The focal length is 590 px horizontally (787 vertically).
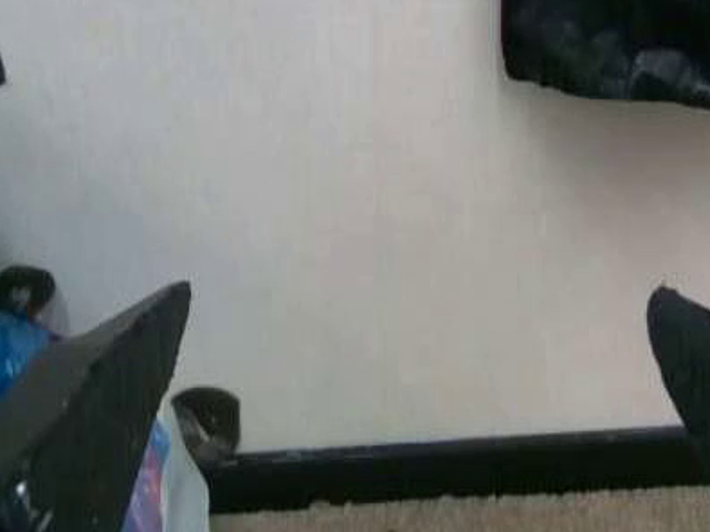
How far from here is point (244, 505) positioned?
56.1 centimetres

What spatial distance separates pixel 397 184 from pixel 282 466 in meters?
0.236

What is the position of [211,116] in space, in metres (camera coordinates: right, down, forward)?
(-0.105, -0.082, 0.439)

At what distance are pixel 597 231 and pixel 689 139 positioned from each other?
8.2 centimetres

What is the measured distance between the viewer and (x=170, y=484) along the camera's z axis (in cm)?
43.0

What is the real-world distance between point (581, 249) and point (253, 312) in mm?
274

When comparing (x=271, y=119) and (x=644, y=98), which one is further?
(x=271, y=119)

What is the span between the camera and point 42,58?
1.401 feet

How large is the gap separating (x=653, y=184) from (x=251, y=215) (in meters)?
0.314

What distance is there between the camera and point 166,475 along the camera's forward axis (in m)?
0.429

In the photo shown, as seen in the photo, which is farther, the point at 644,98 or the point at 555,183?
the point at 555,183

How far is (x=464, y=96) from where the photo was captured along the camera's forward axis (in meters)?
0.429

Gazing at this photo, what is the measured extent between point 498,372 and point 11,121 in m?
0.419

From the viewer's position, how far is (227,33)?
418 millimetres

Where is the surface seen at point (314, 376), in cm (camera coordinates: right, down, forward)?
(-3.5, 7.4, 52.2)

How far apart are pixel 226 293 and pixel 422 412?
194mm

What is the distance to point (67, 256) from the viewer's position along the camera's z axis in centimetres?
48.4

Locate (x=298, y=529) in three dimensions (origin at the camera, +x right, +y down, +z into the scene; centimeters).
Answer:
(-5.2, 18.7, 54.5)

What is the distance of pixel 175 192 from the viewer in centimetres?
46.2

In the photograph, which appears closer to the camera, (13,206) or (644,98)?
(644,98)

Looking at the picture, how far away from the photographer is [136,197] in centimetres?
46.4
